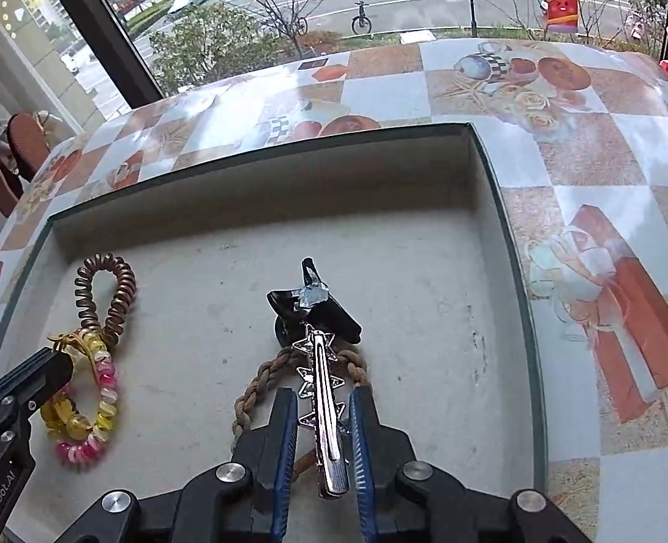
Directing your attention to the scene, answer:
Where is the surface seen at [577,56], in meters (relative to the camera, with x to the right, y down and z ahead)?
(0.200, -0.183, 0.225)

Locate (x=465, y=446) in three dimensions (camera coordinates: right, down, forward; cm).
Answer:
(4.7, 6.0, 11.6)

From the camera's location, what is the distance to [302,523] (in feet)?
0.369

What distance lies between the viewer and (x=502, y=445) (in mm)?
112

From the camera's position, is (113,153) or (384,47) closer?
(384,47)

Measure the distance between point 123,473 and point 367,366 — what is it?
12.4 centimetres

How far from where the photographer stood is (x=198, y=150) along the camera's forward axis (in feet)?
0.880

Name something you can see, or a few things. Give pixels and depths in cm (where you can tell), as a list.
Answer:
- braided band [263,384]
- silver star hair clip [326,414]: 11.8 cm

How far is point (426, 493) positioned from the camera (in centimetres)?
6.5

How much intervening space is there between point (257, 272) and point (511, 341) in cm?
11.8

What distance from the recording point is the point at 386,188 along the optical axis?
17.8 centimetres

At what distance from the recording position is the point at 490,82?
0.753ft

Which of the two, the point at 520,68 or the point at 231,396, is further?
the point at 520,68

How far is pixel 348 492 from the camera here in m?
0.116

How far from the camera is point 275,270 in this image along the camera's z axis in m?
0.177

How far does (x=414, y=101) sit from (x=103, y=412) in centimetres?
26.1

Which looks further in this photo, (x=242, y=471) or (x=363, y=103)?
(x=363, y=103)

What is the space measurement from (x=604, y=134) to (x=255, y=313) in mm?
227
